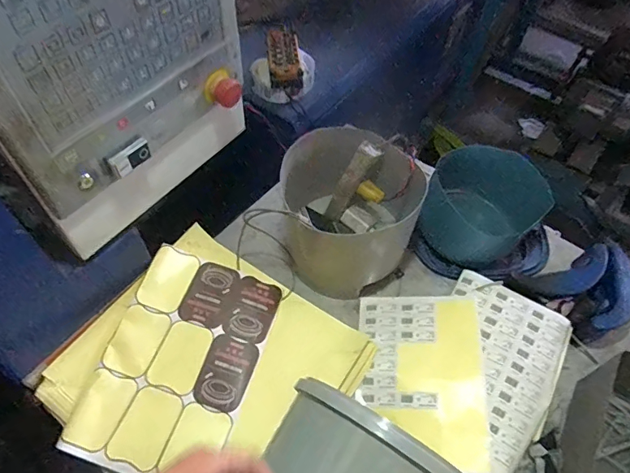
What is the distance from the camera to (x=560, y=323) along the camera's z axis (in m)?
0.730

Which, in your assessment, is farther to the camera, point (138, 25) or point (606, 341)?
point (606, 341)

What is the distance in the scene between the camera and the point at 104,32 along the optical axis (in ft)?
1.559

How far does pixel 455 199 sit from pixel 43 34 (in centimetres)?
67.2

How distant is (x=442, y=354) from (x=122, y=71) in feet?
1.911

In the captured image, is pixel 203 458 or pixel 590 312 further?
pixel 590 312

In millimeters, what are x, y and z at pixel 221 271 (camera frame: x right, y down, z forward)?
(-159, 59, 770)

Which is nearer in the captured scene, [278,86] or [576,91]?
[278,86]

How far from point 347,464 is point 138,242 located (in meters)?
0.473

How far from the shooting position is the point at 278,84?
1.028 meters

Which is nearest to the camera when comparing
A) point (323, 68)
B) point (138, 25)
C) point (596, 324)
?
point (138, 25)

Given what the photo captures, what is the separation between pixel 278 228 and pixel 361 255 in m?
0.208

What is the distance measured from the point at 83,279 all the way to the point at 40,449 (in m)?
0.279

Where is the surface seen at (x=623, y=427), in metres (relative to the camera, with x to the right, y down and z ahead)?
(0.467, 0.288, 0.686)

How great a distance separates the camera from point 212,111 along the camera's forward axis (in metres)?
0.657

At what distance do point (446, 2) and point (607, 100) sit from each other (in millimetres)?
665

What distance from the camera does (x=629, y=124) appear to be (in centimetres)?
154.9

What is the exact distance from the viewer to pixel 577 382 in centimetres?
71.8

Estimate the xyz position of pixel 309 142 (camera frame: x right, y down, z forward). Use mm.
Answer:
(-8, -151, 730)

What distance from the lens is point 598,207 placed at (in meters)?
1.615

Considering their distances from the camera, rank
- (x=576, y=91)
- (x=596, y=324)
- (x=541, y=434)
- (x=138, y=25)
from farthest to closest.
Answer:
1. (x=576, y=91)
2. (x=596, y=324)
3. (x=541, y=434)
4. (x=138, y=25)

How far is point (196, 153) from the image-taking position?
2.272 ft

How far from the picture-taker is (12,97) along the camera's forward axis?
1.337ft
